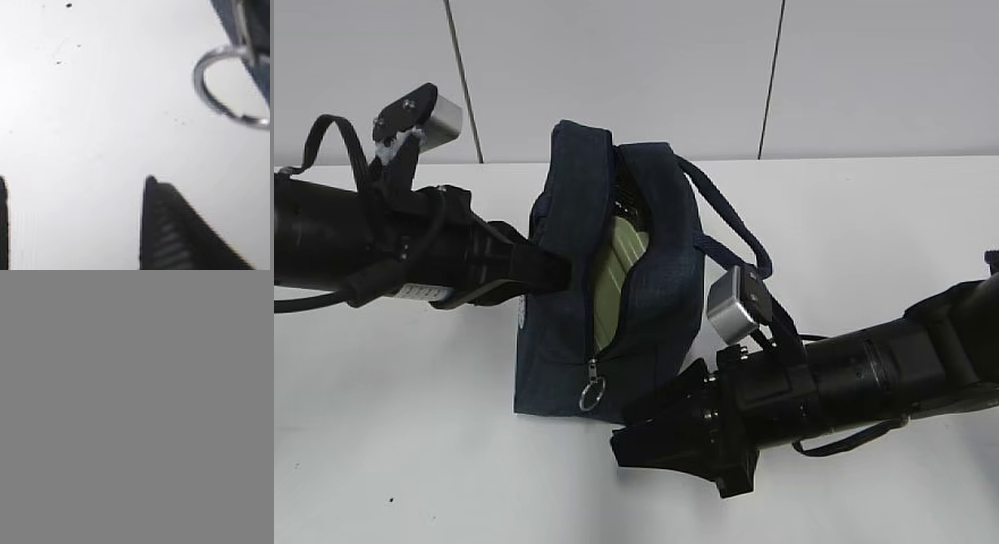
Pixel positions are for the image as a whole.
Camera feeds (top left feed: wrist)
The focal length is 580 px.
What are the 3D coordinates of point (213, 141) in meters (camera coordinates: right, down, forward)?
(0.030, 0.002, 0.229)

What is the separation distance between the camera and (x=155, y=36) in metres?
0.277

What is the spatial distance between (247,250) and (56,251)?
0.074 meters

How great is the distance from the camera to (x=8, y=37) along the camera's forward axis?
1.074ft

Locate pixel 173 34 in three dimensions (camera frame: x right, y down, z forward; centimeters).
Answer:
(1.8, -4.7, 27.2)

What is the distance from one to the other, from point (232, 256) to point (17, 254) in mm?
159

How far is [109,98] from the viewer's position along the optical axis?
26.5 cm

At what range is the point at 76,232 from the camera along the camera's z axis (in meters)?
0.230

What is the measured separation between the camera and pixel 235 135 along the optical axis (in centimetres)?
22.7

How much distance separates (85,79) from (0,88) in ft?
0.174

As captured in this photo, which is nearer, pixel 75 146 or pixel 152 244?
pixel 152 244

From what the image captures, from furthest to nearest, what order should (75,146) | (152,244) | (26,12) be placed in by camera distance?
(26,12), (75,146), (152,244)

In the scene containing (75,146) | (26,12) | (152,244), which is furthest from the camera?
(26,12)

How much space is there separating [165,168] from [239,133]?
1.24 inches

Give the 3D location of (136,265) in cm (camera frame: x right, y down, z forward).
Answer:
(0.0, 4.6, 21.2)

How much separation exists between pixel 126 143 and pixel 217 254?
156 mm

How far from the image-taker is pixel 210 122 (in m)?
0.235

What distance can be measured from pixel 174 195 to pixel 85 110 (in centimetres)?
16.1

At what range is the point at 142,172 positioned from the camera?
234mm

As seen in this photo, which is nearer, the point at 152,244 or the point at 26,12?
the point at 152,244

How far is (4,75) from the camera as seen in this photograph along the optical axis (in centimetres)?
30.9

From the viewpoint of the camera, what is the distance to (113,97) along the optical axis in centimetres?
26.5
